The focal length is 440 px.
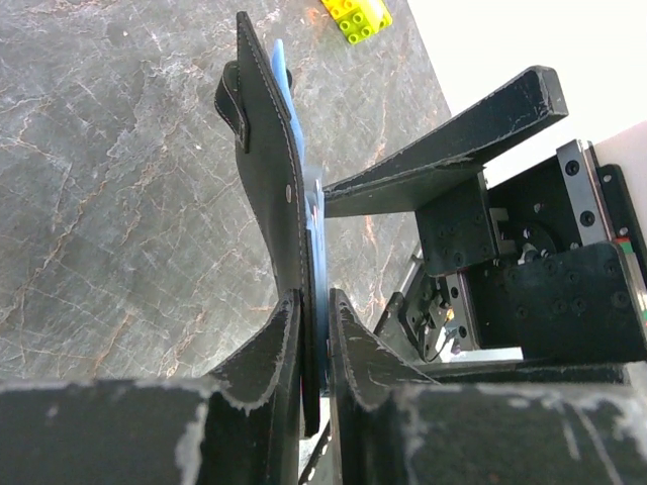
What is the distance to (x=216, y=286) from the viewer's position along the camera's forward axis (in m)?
0.277

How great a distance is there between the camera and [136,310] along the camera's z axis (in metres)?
0.233

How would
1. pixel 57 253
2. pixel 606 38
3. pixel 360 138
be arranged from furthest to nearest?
pixel 606 38
pixel 360 138
pixel 57 253

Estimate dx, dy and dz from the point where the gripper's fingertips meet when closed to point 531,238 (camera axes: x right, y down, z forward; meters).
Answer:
(0.092, -0.021, 0.039)

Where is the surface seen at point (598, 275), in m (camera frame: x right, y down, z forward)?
(0.094, 0.011, 0.149)

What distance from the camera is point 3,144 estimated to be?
0.640 ft

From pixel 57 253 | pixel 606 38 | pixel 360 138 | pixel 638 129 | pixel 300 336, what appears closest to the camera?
pixel 300 336

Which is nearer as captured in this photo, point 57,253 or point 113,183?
point 57,253

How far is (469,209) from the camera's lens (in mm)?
200

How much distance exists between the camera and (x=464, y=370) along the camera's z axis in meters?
0.162

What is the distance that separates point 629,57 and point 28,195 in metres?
0.675

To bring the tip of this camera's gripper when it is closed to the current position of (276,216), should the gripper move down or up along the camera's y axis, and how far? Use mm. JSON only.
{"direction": "up", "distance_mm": 29}

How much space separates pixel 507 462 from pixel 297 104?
1.198 feet

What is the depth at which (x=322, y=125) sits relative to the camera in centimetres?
39.4

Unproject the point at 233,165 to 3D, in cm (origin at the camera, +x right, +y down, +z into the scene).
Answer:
(-6.3, -5.4, 30.3)

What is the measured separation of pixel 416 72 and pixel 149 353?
0.503 m

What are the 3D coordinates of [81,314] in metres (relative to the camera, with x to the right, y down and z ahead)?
(-0.118, 0.035, 0.210)

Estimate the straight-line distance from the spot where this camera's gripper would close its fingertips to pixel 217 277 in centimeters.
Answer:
14.4

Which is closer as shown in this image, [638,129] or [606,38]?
[638,129]

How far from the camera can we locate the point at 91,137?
22.8cm

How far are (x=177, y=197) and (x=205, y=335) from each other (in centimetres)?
8.5

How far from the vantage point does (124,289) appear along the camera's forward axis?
229 millimetres

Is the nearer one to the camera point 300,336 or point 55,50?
point 300,336

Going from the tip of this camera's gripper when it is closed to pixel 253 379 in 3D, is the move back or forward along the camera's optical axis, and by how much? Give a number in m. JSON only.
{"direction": "back", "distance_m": 0.073}

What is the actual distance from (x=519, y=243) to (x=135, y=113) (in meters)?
0.215

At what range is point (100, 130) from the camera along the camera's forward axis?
0.232 meters

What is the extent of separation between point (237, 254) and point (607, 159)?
21.4 centimetres
